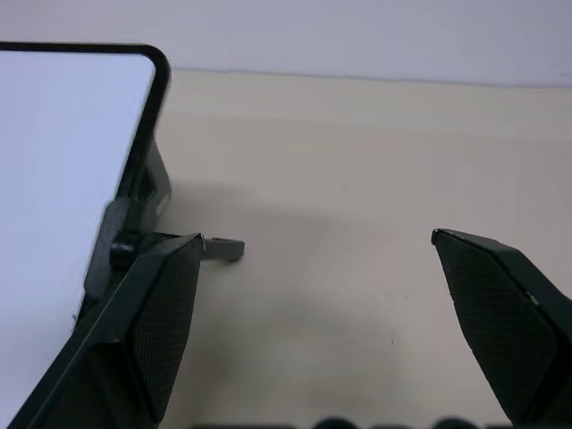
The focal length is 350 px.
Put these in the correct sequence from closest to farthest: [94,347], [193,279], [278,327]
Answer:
[94,347] → [193,279] → [278,327]

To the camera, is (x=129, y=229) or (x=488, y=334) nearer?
(x=488, y=334)

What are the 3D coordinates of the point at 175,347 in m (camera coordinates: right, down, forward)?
(-0.023, 0.029, 0.077)

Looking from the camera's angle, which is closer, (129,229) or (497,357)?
(497,357)

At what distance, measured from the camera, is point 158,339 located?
6.8cm

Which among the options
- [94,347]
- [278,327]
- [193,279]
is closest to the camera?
[94,347]

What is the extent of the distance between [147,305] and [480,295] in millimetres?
71

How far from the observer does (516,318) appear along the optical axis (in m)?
0.066

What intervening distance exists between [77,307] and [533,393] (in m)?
0.114

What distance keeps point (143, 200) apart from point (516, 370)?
0.404 ft

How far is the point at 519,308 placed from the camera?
0.065 meters

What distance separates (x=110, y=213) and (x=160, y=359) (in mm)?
58

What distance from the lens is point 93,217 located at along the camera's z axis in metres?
0.113

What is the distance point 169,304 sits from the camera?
0.073m

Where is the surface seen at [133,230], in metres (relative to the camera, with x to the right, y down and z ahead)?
(-0.047, 0.005, 0.111)

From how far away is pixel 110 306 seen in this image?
6.2 centimetres

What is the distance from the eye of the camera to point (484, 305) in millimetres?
77

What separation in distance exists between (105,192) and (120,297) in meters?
0.062

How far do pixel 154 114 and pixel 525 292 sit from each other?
119 millimetres

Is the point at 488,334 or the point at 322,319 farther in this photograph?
the point at 322,319

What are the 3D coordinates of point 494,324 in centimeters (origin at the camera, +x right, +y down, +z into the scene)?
(4.4, 2.3, 7.2)

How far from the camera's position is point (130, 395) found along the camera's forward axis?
0.063 m

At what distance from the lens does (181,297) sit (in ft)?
0.269
